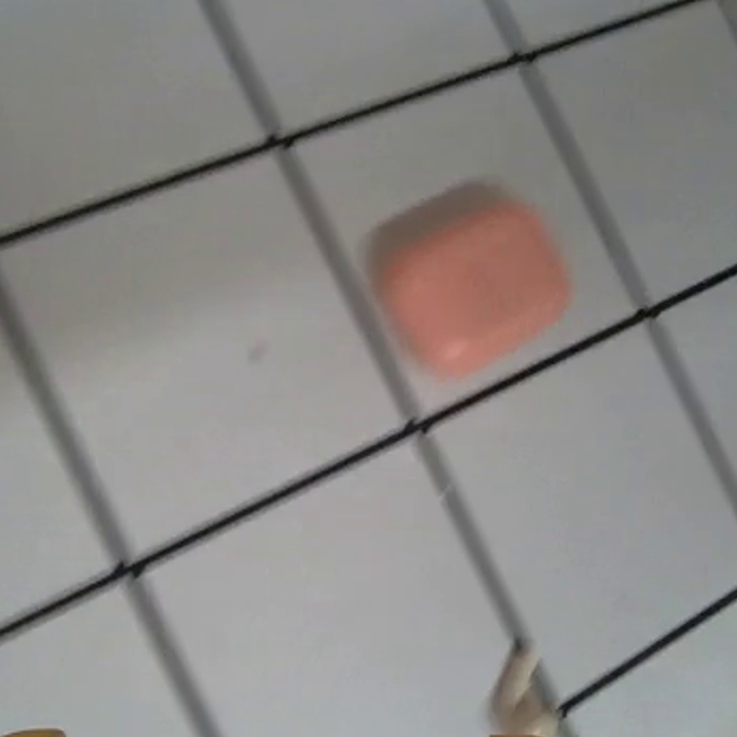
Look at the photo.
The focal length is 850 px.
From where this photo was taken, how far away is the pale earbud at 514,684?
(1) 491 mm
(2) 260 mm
(2) 260 mm
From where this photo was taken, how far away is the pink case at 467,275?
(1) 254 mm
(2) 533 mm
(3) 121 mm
(1) 254 mm
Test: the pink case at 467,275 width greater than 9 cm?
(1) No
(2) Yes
(1) No
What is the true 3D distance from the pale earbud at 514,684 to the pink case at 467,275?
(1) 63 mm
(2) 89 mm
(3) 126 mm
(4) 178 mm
(3) 126 mm
